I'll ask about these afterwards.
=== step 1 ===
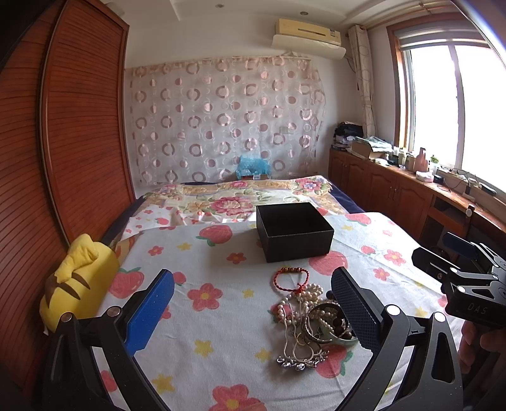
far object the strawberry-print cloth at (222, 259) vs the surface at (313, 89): surface at (313, 89)
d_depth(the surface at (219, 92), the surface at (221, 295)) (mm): 1505
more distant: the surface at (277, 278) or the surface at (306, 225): surface at (306, 225)
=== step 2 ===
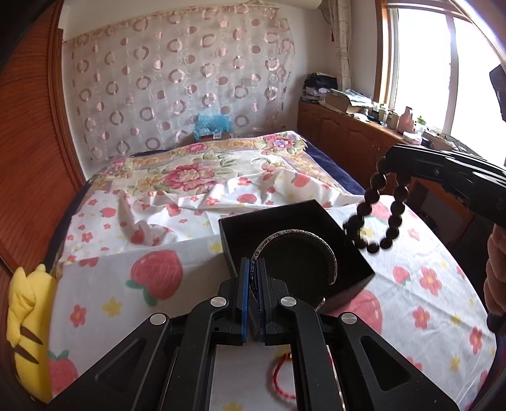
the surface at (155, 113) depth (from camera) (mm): 1509
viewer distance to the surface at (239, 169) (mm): 1008
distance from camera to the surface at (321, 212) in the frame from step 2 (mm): 231
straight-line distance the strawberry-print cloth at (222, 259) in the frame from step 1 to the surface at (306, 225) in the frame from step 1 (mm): 209
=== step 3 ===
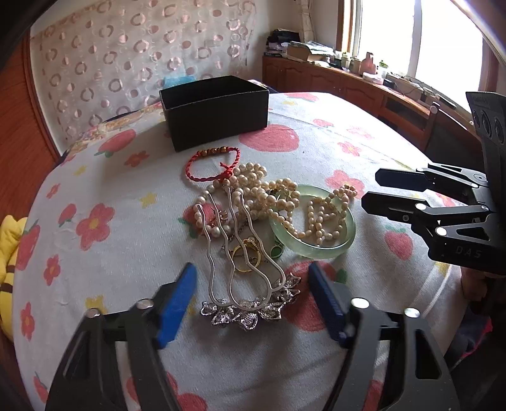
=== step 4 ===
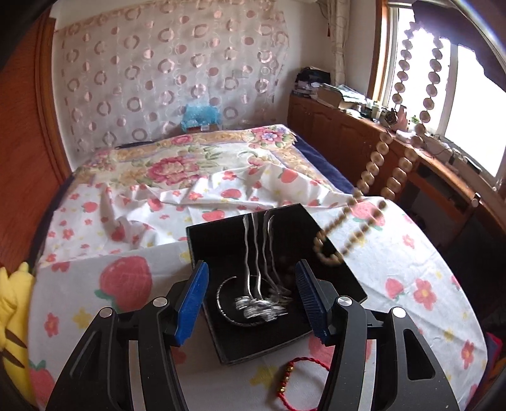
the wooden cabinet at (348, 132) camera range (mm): 1320
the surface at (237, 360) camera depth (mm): 99
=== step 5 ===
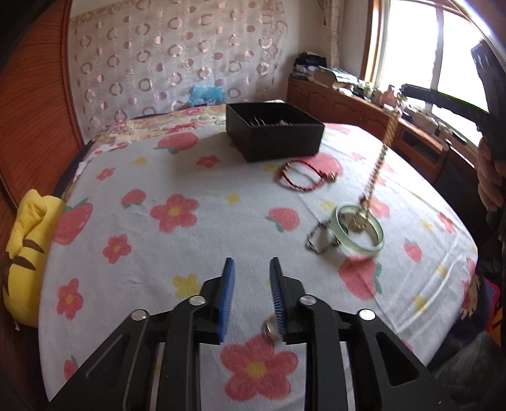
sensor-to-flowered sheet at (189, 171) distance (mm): 252
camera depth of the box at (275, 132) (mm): 248
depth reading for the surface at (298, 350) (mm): 114
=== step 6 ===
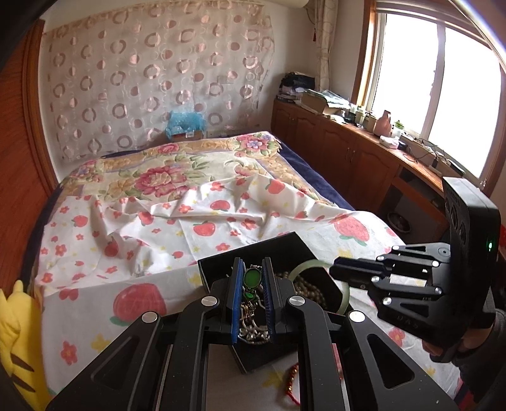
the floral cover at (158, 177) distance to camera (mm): 897
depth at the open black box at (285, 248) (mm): 245
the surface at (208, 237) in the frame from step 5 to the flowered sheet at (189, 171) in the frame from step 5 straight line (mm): 116
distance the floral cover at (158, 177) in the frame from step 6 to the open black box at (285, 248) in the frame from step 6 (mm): 866
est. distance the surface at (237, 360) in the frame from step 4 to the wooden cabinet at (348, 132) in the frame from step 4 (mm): 1626
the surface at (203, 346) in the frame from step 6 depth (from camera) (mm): 60
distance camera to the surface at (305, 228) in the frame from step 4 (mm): 206
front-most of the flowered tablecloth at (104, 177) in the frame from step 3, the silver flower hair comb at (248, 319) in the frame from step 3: silver flower hair comb
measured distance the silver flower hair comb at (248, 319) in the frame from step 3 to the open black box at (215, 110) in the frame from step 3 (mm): 206
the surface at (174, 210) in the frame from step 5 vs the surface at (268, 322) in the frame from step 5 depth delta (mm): 71
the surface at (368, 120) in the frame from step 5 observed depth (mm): 1188
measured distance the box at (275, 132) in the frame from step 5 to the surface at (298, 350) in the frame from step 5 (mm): 250
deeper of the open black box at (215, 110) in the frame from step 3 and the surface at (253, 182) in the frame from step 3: open black box at (215, 110) in the frame from step 3
